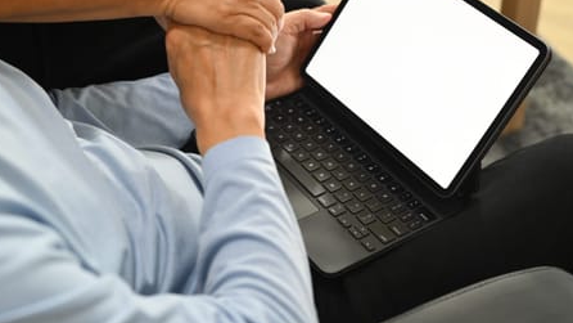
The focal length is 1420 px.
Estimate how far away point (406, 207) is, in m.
1.70
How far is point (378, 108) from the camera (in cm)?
180.0
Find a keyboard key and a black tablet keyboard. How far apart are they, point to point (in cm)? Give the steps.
Keyboard key: at (299, 174), depth ~ 177.4 cm
Black tablet keyboard: at (342, 175), depth ~ 176.0 cm
Gap in the image plane ~ 5.2 cm
Depth gap = 177.4 - 176.0 = 1.4 cm
Straight-line distance = sqrt(gap in the image plane**2 + depth gap**2) = sqrt(5.2**2 + 1.4**2) = 5.4 cm
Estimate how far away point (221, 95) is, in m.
1.58
